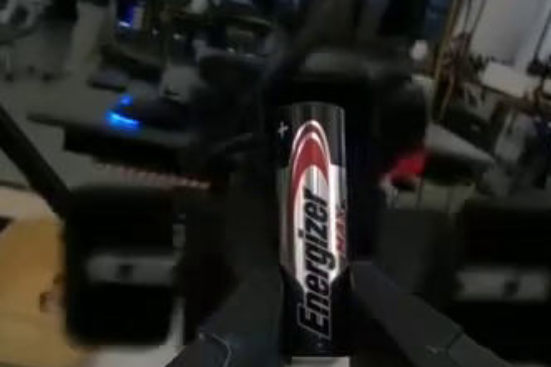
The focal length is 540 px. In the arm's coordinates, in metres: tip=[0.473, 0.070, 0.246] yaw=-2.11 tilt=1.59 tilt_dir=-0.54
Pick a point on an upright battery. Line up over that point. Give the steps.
Upright battery: at (316, 241)
Where the gripper would land: (308, 287)
Error right in the image ≈ -0.002 m
Error up in the image ≈ -0.002 m
Image right, in the arm's axes = (cos(yaw), sin(yaw)) = (cos(-2.11), sin(-2.11)) = (-0.513, -0.858)
Image up, in the arm's axes = (-sin(yaw), cos(yaw)) = (0.858, -0.513)
Move = error right × image right + error up × image up = -0.002 × (-0.513, -0.858) + (-0.002) × (0.858, -0.513) = (-0.001, 0.003) m
Goal = tip + move = (0.473, 0.070) + (-0.001, 0.003) = (0.472, 0.073) m
Length of the move = √((-0.001)² + 0.003²) = 0.003 m
Already lined up (within 0.02 m)? 0.003 < 0.02, so yes
